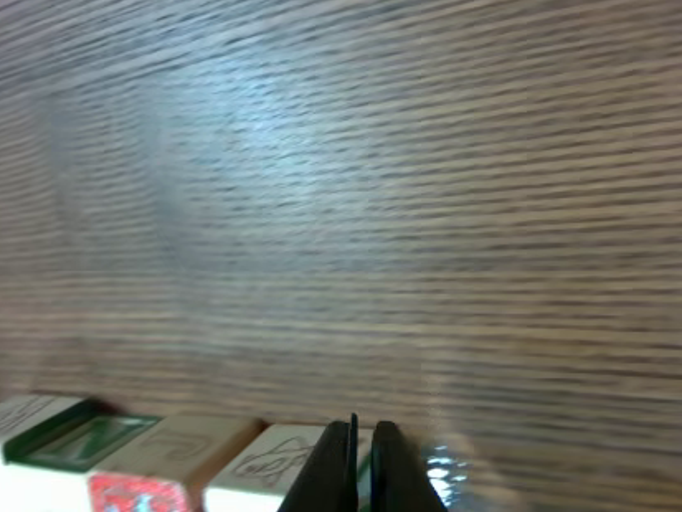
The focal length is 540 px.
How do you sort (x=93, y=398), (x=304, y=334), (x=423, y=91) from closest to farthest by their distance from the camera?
(x=423, y=91), (x=304, y=334), (x=93, y=398)

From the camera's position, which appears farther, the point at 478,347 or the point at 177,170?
the point at 177,170

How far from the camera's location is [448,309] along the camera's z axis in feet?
0.368

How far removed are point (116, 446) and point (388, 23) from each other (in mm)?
121

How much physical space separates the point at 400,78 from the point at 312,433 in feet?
0.271

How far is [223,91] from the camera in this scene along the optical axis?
0.125 metres

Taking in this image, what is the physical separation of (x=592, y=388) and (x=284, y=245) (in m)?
0.072

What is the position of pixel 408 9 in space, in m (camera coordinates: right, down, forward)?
(0.014, -0.049, 0.106)

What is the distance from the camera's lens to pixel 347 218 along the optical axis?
118mm

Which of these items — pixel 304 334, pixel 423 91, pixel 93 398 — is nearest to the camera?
pixel 423 91

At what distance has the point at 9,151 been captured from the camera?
158 millimetres

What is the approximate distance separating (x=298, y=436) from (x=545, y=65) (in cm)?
9.6

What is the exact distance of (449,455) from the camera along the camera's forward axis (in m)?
0.118

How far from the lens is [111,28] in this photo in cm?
13.6

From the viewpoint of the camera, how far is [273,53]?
118 mm

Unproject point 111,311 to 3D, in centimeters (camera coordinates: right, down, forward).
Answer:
(-6.4, 1.5, 15.3)

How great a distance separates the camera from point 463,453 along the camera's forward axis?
11.7 centimetres

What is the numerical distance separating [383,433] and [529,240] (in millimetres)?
47

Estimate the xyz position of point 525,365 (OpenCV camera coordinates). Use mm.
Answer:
(38, 22, 107)

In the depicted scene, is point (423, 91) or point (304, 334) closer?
point (423, 91)

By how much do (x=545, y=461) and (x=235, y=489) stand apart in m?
0.063

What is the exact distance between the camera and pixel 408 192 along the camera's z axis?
112 mm
